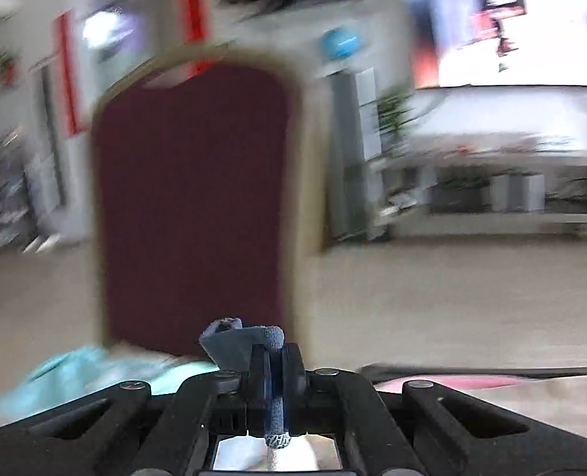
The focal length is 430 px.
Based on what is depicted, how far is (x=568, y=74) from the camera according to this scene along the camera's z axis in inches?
71.84

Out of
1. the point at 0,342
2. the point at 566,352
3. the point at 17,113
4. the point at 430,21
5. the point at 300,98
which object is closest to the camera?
the point at 300,98

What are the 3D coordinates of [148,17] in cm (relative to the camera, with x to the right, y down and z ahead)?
(-108.7, -168.7, 282.5)

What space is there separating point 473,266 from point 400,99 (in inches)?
38.95

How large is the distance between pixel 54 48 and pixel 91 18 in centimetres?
40.4

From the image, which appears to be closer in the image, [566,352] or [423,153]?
[566,352]

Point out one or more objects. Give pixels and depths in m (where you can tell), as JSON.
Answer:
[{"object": "blue knit cuff", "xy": [241, 341]}, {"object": "turquoise garment", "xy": [73, 364], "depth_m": 0.408}, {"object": "wall-mounted television", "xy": [504, 23], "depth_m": 1.879}, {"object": "maroon banquet chair", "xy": [192, 203], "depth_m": 0.571}, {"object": "low grey media shelf", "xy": [518, 218], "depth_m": 2.025}]

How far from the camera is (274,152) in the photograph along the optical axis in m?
0.527

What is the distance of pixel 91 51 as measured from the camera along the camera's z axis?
3059 millimetres

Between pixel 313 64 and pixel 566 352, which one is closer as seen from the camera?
pixel 566 352

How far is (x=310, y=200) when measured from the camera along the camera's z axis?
0.532 meters

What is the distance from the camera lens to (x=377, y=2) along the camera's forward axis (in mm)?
2139

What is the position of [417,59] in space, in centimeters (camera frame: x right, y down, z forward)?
(67.8, -97.3, 212.5)

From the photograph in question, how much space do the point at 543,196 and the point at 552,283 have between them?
2.154 feet

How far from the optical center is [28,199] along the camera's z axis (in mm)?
3456

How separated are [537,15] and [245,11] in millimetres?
1680

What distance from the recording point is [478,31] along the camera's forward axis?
1947 millimetres

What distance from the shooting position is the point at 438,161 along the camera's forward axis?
2126 millimetres
